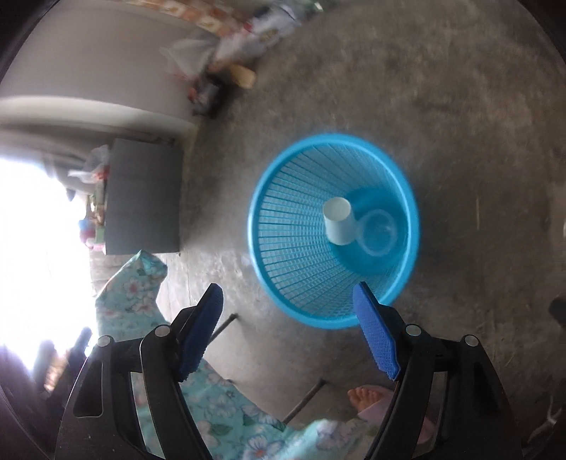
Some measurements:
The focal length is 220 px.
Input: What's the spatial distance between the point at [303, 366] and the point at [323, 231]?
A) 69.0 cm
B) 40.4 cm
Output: B) 40.4 cm
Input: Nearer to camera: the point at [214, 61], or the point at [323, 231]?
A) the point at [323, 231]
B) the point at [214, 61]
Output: A) the point at [323, 231]
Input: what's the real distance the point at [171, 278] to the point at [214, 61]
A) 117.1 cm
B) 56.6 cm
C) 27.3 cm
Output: A) 117.1 cm
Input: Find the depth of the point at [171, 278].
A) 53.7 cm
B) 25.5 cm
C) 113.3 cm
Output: C) 113.3 cm
